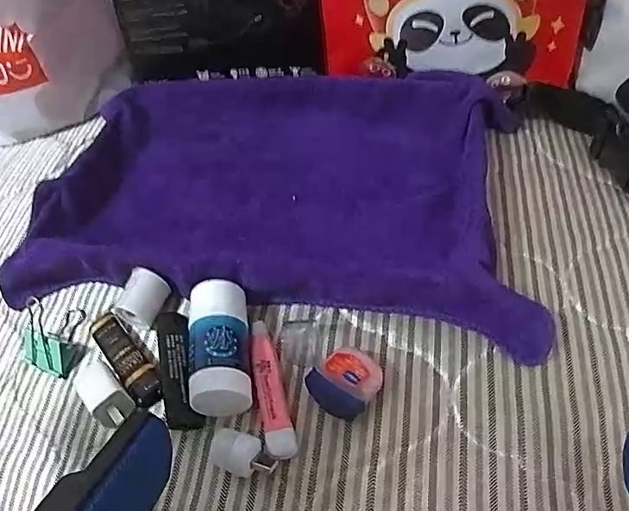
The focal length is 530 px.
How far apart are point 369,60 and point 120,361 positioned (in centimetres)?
32.4

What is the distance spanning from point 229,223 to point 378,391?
17.4 cm

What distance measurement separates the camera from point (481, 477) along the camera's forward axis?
0.251 metres

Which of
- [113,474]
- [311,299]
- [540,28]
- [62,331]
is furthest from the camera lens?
[540,28]

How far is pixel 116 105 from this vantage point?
18.88 inches

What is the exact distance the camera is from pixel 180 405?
0.968 feet

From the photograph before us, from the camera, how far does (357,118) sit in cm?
44.5

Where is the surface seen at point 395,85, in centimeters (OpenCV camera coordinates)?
(6.6, -14.5, 43.1)

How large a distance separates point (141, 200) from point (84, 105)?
0.594 ft

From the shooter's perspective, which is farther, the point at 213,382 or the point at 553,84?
the point at 553,84

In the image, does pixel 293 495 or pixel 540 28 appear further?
pixel 540 28

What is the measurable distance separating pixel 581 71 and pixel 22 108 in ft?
1.831

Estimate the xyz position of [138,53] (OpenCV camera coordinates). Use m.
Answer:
(-0.190, -0.208, 0.509)

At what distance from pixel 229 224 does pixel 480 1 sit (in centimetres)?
27.2

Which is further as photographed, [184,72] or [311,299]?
[184,72]

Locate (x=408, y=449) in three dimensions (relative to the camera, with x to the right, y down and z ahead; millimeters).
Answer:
(49, 104, 269)

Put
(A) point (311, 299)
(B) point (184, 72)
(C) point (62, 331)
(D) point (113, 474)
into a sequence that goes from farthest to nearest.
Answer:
1. (B) point (184, 72)
2. (C) point (62, 331)
3. (A) point (311, 299)
4. (D) point (113, 474)

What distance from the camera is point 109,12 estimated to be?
18.84 inches

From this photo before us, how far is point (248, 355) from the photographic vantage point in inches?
12.26

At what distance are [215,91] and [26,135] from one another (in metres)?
0.247

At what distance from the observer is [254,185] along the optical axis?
1.372ft

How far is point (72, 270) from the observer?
0.367 m

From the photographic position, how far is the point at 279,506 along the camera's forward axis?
0.849 feet
